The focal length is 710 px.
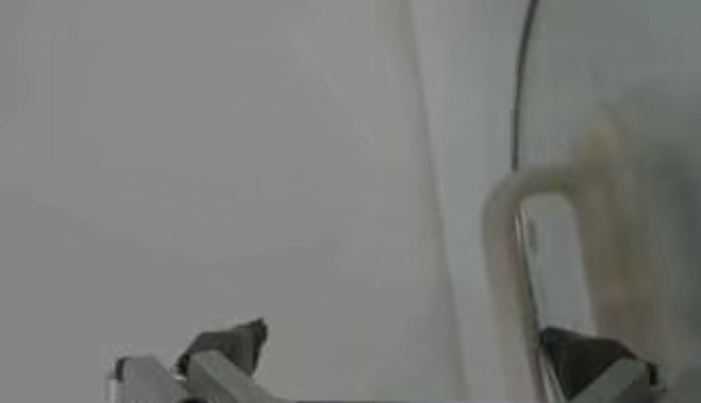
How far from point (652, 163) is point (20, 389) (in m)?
0.445

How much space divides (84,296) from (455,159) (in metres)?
0.275

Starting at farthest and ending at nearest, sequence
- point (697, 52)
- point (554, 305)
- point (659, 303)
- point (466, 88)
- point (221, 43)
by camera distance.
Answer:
point (221, 43)
point (466, 88)
point (554, 305)
point (659, 303)
point (697, 52)

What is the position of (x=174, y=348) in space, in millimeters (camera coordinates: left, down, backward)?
(124, 104, -512)

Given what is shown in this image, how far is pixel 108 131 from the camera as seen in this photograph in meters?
0.502

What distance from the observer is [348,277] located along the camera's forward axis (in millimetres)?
524

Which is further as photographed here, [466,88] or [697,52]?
[466,88]

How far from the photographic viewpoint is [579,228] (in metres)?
0.306

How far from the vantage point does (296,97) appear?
0.516 metres

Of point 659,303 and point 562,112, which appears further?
point 562,112

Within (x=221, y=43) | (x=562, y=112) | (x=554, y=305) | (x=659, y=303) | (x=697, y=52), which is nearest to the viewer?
(x=697, y=52)

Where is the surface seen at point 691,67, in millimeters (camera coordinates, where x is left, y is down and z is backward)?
(-106, -42, -213)

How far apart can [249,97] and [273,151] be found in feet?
0.139

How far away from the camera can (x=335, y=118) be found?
519 mm

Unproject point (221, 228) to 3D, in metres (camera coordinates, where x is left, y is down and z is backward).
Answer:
(0.092, 0.019, -0.513)

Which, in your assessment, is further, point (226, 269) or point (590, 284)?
point (226, 269)

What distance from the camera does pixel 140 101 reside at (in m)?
0.504

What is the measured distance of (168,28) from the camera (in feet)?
1.655

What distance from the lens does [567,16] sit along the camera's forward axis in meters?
0.280

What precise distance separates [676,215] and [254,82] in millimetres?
343

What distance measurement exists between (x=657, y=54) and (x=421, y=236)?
1.026 ft

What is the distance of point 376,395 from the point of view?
1.735ft

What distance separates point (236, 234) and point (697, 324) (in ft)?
1.126
